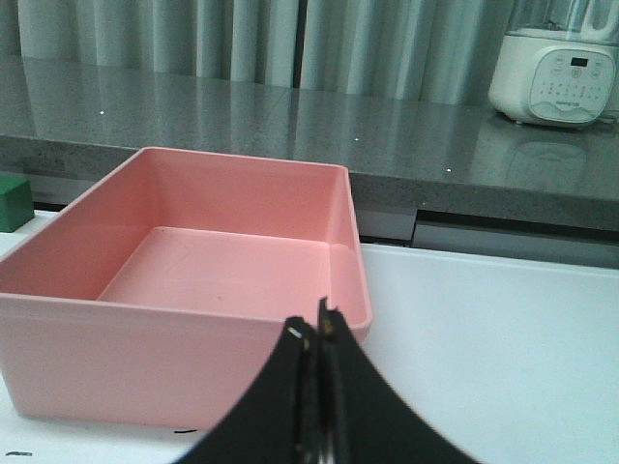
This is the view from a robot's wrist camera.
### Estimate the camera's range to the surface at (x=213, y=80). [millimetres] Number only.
1125

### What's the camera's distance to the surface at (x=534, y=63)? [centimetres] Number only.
87.1

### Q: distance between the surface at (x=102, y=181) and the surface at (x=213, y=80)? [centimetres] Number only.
73.9

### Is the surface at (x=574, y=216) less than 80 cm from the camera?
yep

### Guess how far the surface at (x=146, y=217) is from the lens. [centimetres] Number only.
55.4

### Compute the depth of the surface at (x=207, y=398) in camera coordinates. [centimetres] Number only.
30.4

